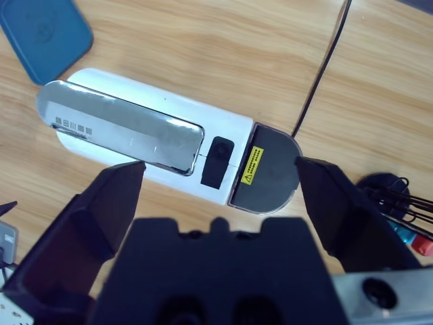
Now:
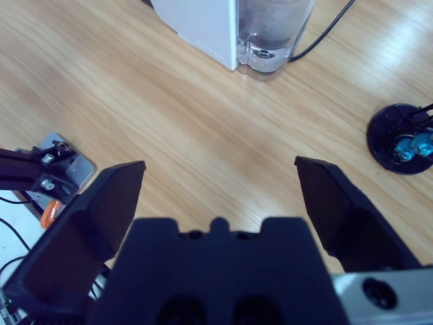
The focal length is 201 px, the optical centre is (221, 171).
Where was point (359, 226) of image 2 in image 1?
on the gripper
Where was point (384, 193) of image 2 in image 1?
hidden
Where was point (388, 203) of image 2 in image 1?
hidden
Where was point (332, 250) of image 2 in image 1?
on the gripper
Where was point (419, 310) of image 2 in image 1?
on the gripper
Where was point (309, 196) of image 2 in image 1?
on the gripper
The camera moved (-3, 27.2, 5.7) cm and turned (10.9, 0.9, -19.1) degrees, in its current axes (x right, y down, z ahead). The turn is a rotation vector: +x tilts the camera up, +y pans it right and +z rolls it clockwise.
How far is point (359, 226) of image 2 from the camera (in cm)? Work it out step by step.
In image 1: it moves with the camera, so can't triangulate
Depth ~ 7.4 cm
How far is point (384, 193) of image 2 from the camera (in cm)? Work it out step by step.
In image 1: hidden, so can't triangulate
Depth ~ 30.1 cm
